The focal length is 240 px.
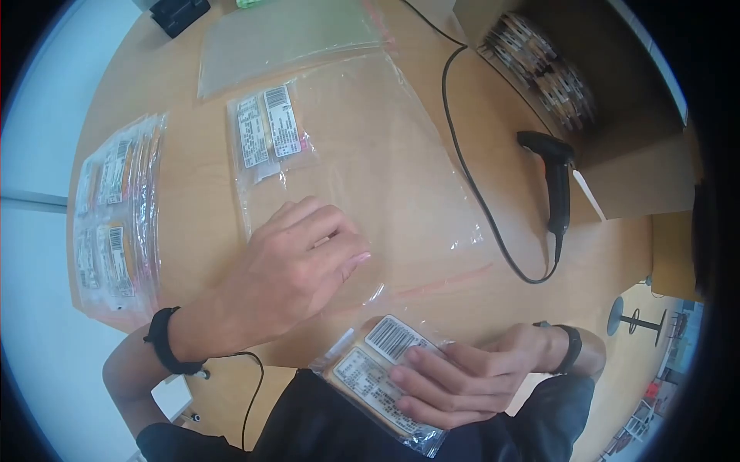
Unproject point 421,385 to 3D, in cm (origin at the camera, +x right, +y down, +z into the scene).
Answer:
(5.5, 11.0, 14.8)

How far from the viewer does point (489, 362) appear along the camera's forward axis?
126 millimetres

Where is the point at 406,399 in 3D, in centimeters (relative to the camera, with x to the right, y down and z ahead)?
(4.5, 12.5, 14.9)

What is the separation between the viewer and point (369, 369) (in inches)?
7.04

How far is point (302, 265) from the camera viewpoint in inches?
5.85

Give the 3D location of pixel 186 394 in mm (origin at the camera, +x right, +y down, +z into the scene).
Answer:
(-955, 919, 917)

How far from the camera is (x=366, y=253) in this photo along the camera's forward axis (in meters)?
0.208

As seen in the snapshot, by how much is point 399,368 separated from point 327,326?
0.137 meters

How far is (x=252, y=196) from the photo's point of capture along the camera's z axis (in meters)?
0.272

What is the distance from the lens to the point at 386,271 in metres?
0.280

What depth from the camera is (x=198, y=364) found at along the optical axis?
16.7 centimetres

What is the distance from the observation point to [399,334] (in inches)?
7.22

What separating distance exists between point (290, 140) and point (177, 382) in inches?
57.72

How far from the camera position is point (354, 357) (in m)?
0.185

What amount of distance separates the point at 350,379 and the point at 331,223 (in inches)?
5.29
